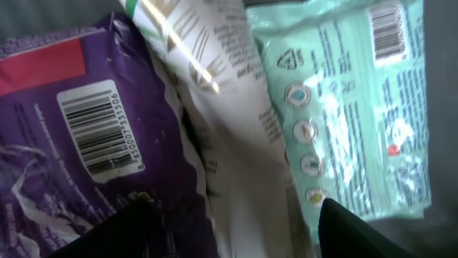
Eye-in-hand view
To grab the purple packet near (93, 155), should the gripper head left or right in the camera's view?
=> left
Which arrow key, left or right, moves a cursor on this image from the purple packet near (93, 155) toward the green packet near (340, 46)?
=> right
